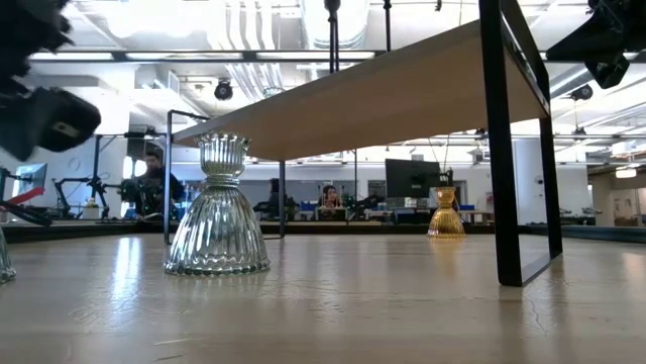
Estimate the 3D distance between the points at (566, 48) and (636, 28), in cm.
6.8
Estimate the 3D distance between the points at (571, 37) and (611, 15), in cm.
4.2
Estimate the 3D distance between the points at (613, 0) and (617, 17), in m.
0.073
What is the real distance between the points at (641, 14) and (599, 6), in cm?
4.7
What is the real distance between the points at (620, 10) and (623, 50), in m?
0.063
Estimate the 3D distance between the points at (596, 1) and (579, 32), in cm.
8.3
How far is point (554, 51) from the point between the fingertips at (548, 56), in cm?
0.9
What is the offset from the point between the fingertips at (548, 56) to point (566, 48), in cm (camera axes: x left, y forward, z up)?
-1.2, -1.7, 0.4
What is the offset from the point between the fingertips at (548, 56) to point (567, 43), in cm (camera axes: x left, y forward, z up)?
-1.4, -1.7, 0.9
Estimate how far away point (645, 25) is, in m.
0.394
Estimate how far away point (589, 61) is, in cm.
43.7
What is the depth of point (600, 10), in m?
0.414
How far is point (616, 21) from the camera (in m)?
0.393
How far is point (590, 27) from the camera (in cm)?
42.1
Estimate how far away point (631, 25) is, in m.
0.392
